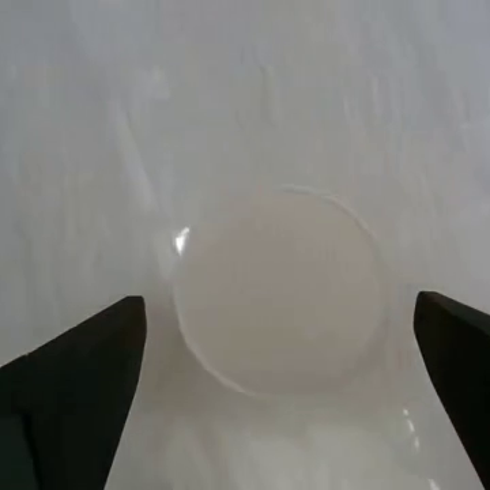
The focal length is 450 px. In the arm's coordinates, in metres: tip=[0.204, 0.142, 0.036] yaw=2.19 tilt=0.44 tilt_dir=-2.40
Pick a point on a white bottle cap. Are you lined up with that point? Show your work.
White bottle cap: at (278, 289)
Spot straight below the gripper: (291, 318)
Offset right in the image ≈ -0.003 m
Offset up in the image ≈ 0.008 m
Image right, in the arm's axes = (cos(yaw), sin(yaw)) = (cos(2.19), sin(2.19)) = (-0.580, 0.814)
Image up, in the arm's axes = (-sin(yaw), cos(yaw)) = (-0.814, -0.580)
Move = offset right × image right + offset up × image up = -0.003 × (-0.580, 0.814) + 0.008 × (-0.814, -0.580) = (-0.005, -0.007) m
Target = tip + move = (0.204, 0.142) + (-0.005, -0.007) = (0.199, 0.135) m
Length of the move = √((-0.005)² + (-0.007)²) = 0.009 m
Lined up (within 0.02 m)? 0.009 < 0.02, so yes
